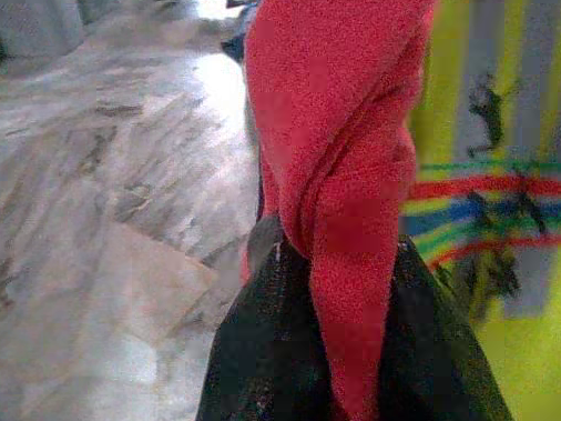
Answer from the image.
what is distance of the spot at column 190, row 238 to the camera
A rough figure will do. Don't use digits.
One thousand seventy-seven millimetres.
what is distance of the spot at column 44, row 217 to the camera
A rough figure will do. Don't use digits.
One thousand one hundred thirty-nine millimetres.
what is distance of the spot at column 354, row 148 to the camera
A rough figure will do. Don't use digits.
Sixty-one millimetres.
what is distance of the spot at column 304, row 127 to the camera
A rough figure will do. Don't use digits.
Sixty-three millimetres.
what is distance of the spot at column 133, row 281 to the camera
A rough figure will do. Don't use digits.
Nine hundred ninety-six millimetres.
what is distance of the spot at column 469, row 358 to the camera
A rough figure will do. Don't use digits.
Fifty-nine millimetres.
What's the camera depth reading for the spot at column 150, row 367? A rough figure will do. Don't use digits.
Eight hundred sixty-one millimetres.
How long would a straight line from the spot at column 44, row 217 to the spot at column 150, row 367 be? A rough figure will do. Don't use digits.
Five hundred twenty-two millimetres.
